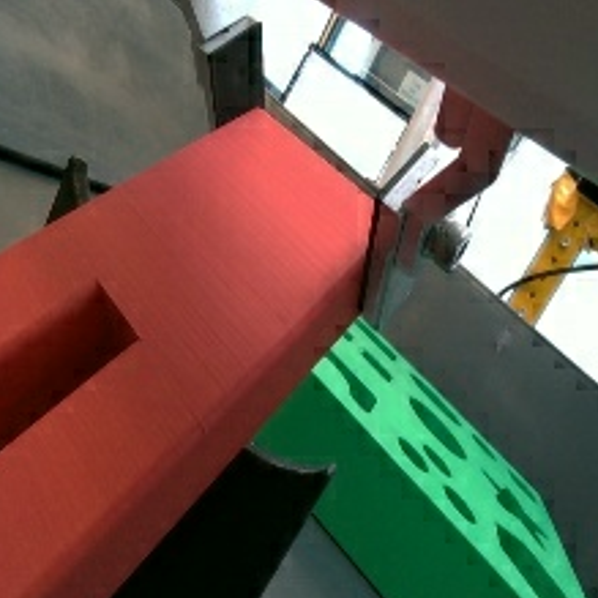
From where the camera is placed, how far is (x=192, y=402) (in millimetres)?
97

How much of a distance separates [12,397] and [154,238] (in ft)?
0.150

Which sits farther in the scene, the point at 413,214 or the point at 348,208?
the point at 348,208

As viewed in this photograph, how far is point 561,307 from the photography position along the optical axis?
1.490m

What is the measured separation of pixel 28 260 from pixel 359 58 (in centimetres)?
370.8

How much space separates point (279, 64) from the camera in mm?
3536

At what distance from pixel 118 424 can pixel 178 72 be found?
47.1 cm

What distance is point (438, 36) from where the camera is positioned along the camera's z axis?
7.2 centimetres

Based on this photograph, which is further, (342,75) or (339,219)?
(342,75)

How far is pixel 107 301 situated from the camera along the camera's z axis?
107 mm

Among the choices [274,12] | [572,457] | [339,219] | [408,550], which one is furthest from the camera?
[274,12]

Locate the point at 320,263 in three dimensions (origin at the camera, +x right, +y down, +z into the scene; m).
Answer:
(0.006, -0.008, 0.124)

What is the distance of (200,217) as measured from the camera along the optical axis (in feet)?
0.413

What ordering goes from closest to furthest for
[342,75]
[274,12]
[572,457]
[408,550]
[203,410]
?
[203,410], [408,550], [572,457], [342,75], [274,12]

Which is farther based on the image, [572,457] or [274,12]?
[274,12]

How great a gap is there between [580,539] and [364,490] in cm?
34.8

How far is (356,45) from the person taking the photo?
3.453m

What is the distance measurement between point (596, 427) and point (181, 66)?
550mm

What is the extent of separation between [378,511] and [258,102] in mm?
165

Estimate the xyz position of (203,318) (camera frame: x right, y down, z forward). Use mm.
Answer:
(-25, 4, 109)

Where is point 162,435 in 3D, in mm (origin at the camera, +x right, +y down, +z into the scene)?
(-30, 22, 92)

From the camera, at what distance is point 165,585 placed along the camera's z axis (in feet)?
0.399

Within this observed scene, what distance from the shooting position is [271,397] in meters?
0.119
